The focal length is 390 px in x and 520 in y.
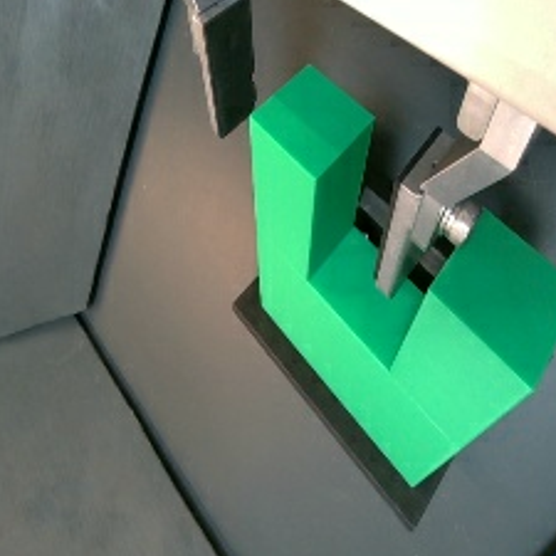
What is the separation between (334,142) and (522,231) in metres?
0.102

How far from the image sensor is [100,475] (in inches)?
12.22

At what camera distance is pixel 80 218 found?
12.33 inches

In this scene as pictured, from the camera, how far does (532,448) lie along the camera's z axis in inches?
6.84

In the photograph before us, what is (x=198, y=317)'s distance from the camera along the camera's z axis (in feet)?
0.924

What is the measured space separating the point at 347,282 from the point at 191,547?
0.221 metres

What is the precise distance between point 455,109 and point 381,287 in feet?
0.272

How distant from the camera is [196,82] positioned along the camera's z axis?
0.260 metres

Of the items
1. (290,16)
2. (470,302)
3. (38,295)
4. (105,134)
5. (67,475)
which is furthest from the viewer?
(38,295)

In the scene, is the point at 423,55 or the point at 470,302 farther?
the point at 423,55

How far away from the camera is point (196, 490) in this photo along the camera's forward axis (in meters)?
0.303

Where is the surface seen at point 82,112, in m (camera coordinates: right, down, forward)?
(-0.143, -0.091, 0.281)

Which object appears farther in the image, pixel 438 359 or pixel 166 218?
pixel 166 218

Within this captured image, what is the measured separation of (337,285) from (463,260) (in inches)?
2.21

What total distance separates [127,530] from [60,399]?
0.345ft

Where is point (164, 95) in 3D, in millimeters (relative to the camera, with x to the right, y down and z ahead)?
(-82, -100, 278)

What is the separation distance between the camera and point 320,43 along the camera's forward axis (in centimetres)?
20.9

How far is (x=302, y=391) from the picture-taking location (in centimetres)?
19.4

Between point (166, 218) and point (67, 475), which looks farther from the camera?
point (67, 475)

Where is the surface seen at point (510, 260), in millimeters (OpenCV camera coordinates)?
(64, -4, 105)

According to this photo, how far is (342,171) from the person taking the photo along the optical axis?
127mm

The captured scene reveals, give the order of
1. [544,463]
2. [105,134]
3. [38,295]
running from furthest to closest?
[38,295]
[105,134]
[544,463]

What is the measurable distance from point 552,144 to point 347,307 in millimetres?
103
